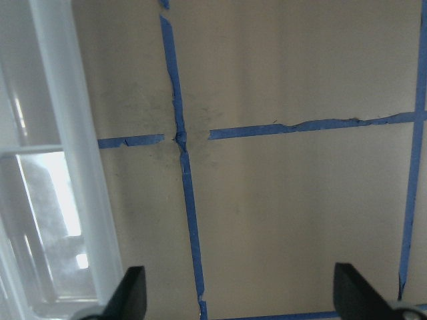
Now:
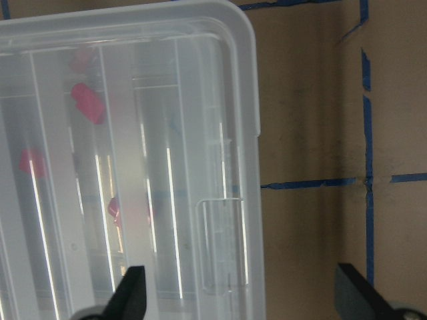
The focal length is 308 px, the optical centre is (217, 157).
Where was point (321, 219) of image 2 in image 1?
[126, 189]
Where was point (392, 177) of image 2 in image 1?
[210, 132]
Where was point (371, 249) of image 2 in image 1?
[194, 224]
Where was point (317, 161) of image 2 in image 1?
[109, 112]
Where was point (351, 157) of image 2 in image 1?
[154, 105]
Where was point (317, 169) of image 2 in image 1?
[112, 124]
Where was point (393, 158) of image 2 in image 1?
[210, 106]
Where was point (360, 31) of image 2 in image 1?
out of view
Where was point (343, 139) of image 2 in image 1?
[141, 80]
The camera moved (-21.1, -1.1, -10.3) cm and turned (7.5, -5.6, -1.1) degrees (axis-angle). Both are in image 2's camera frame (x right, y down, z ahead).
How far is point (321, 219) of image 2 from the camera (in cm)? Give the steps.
In image 1: (126, 189)
Lens distortion: small
Without the rotation = (126, 189) rotated by (-7.5, 5.6, 1.1) degrees = (155, 228)
Shift in x = 155 - 321 = -166 px
Pixels from centre = 155 - 217 = -62 px
Depth = (focal length * move right - pixels from centre * move ahead) / shift = (308 * (-21.1) - (-62) * (-10.3)) / (-166) = (-6498.8 - 638.6) / (-166) = -7137.4 / (-166) = 43.0 cm
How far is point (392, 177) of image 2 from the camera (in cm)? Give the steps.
In image 1: (210, 132)
Lens distortion: small
Without the rotation = (210, 132) rotated by (-7.5, 5.6, 1.1) degrees = (240, 173)
Shift in x = 240 - 392 = -152 px
Pixels from centre = 240 - 217 = 23 px
Depth = (focal length * move right - pixels from centre * move ahead) / shift = (308 * (-21.1) - 23 * (-10.3)) / (-152) = (-6498.8 - (-236.9)) / (-152) = -6261.9 / (-152) = 41.2 cm
